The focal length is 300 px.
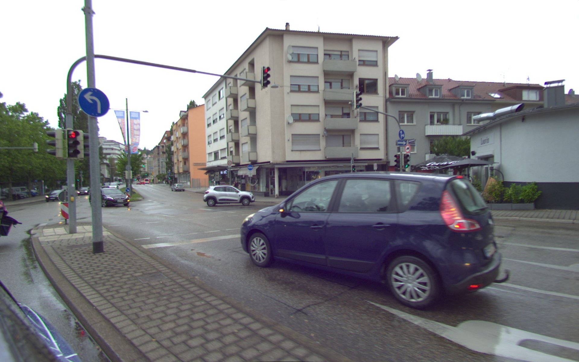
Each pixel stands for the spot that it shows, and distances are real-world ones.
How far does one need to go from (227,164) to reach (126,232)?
3358 cm

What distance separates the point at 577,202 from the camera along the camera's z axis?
39.9 ft

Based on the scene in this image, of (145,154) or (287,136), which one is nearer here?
(287,136)

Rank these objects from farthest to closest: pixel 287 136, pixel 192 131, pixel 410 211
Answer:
1. pixel 192 131
2. pixel 287 136
3. pixel 410 211

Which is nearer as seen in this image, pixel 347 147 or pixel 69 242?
pixel 69 242

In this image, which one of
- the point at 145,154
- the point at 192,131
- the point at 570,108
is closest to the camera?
the point at 570,108

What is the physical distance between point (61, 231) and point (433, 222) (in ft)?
38.5

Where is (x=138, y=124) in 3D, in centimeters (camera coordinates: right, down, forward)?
(-1786, -664, 3675)

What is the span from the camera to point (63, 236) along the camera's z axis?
28.4ft

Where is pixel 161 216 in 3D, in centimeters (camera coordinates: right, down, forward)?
(-609, 177, 1487)

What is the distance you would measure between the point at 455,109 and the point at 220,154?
3186 cm

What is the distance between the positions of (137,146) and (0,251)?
32.0 m

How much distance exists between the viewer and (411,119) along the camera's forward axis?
32890mm

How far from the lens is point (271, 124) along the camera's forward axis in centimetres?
3022

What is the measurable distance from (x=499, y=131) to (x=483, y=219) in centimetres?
1599

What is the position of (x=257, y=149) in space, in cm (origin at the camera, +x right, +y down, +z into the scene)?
(-330, -349, 3551)

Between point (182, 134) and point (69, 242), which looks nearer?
point (69, 242)

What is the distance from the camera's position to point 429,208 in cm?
353

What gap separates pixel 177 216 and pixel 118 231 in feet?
16.9

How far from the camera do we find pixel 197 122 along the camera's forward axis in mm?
69341

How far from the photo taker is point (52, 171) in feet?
176

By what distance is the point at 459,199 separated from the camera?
3.40m

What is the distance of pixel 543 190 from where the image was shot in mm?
13108
